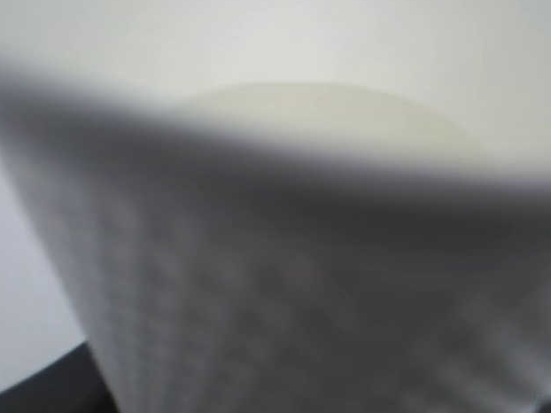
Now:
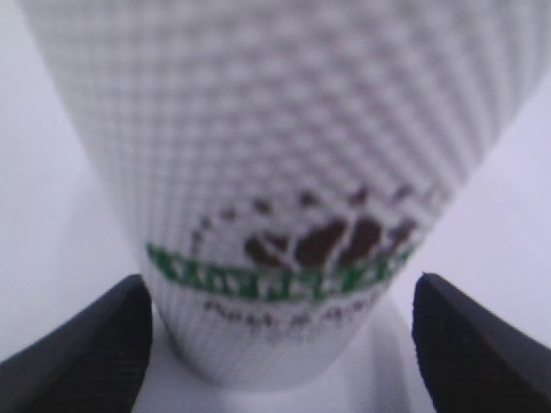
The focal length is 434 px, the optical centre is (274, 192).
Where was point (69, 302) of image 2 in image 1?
out of view
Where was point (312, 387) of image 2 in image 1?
out of view
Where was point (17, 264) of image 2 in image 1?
out of view
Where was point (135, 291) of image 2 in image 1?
on the gripper
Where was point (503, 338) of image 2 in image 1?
out of view
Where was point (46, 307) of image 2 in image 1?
out of view
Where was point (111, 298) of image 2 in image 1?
on the gripper
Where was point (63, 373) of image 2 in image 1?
out of view
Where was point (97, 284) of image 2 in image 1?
out of view
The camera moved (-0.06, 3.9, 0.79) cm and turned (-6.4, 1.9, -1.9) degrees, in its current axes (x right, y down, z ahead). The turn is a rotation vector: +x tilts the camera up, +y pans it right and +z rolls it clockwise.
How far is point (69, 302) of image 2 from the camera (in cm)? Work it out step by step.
In image 1: out of view, so can't triangulate
Depth by eye ≈ 12.7 cm
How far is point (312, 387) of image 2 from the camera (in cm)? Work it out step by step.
In image 1: out of view, so can't triangulate
Depth by eye ≈ 11.5 cm
